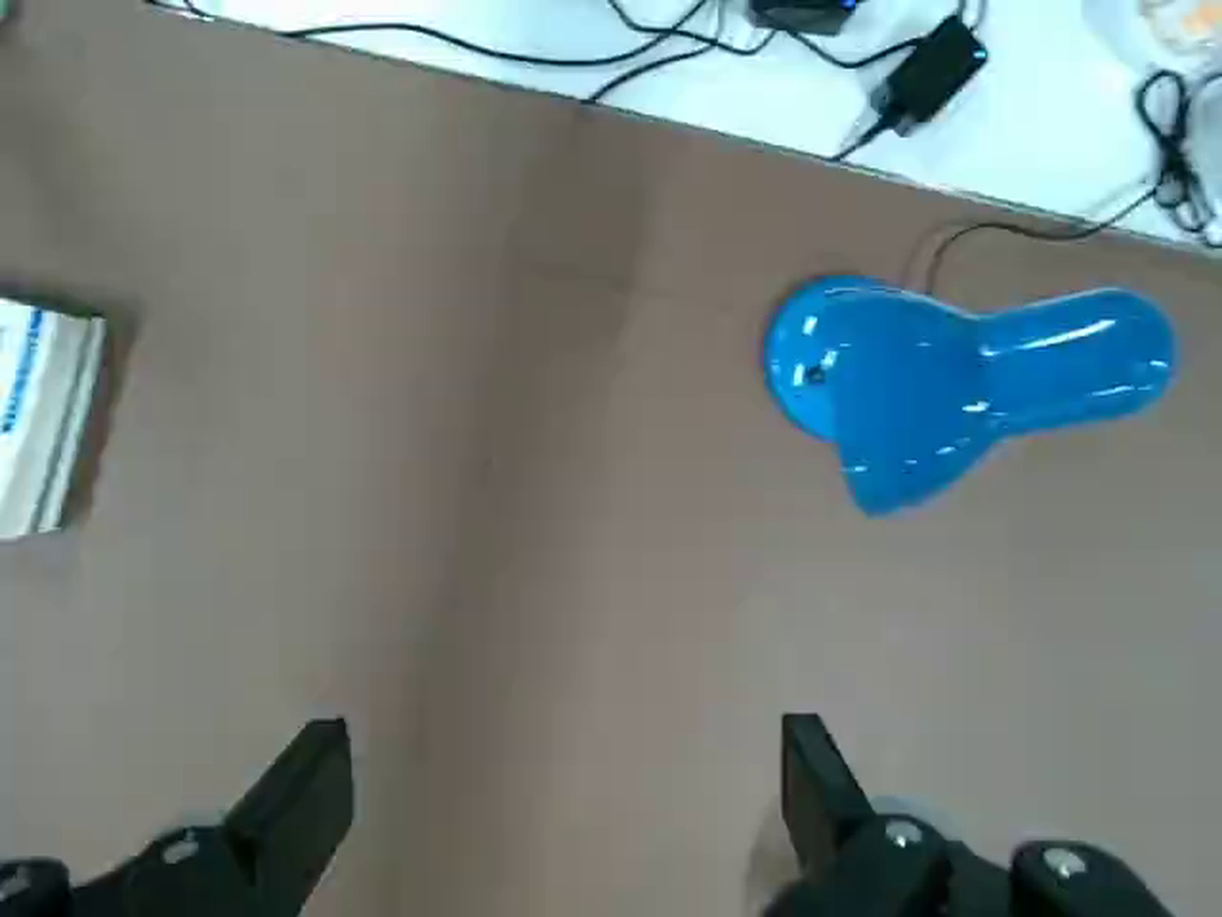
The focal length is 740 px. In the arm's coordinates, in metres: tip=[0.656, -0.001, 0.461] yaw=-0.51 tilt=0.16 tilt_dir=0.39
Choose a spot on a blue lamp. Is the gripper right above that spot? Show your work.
Blue lamp: pixel (955, 384)
Spot straight below the gripper: (550, 534)
Gap right in the picture ≈ 0.163 m
Gap up in the picture ≈ 0.086 m
Picture right, in the arm's axes = (cos(yaw), sin(yaw)) = (cos(-0.51), sin(-0.51)) = (0.873, -0.488)
Picture up, in the arm's axes = (-sin(yaw), cos(yaw)) = (0.488, 0.873)
Move = gap right × picture right + gap up × picture up = 0.163 × (0.873, -0.488) + 0.086 × (0.488, 0.873) = (0.184, -0.004) m
Goal = tip + move = (0.656, -0.001) + (0.184, -0.004) = (0.840, -0.005) m
Length of the move = √(0.184² + (-0.004)²) = 0.184 m
Lined up (within 0.02 m)? 0.184 ≥ 0.02, so no
